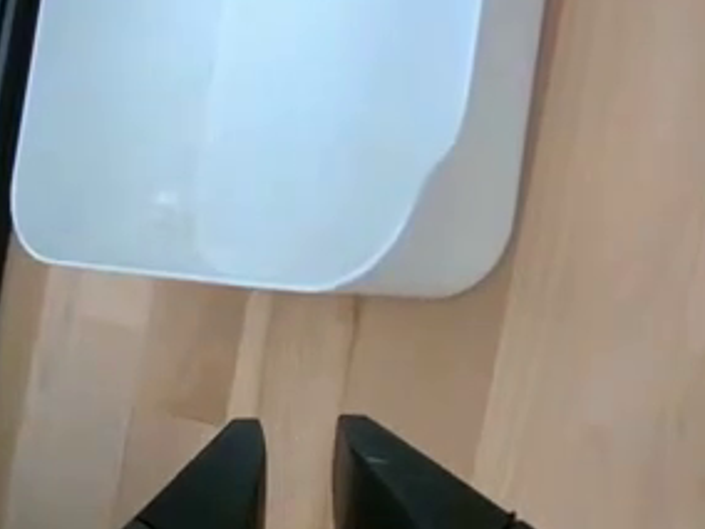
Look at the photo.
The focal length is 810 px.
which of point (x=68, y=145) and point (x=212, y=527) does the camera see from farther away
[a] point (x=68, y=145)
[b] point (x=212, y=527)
[a] point (x=68, y=145)

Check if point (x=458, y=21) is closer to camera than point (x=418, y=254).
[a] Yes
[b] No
[b] No

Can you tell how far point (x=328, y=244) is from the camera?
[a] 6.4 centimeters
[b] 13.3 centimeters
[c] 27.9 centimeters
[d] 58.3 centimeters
[c] 27.9 centimeters

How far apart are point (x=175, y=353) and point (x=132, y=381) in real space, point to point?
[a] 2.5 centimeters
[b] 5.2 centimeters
[a] 2.5 centimeters

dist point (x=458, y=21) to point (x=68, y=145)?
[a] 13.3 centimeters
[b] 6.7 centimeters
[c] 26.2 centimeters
[a] 13.3 centimeters

